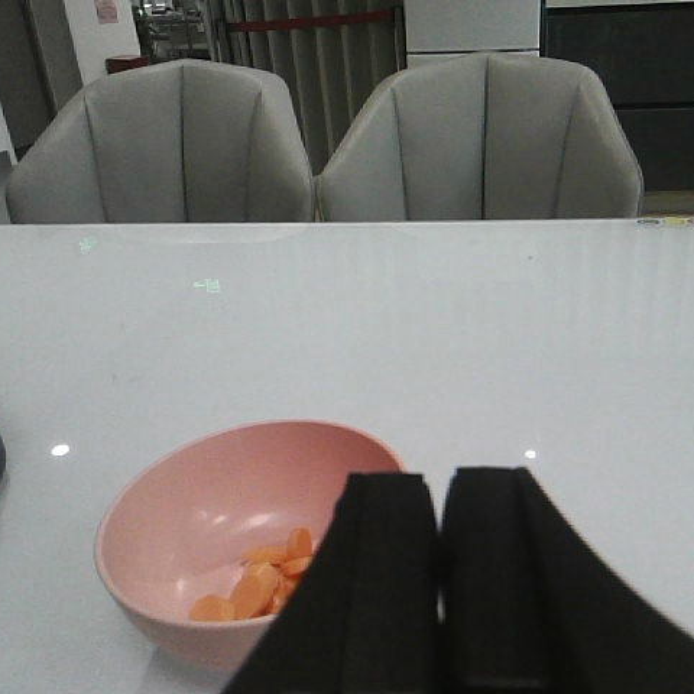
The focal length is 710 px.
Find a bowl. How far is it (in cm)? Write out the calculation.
Location: (232, 492)
Edge pixels: (138, 628), (310, 421)
Apparent span = √((310 − 138)² + (628 − 421)²) = 269 px
Actual span ≈ 13.3 cm
Depth = focal length × actual span ÷ apparent span = 710 × 13.3 ÷ 269 = 35.1 cm
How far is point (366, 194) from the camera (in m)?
1.07
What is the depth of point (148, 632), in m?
0.28
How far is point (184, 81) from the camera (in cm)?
113.9
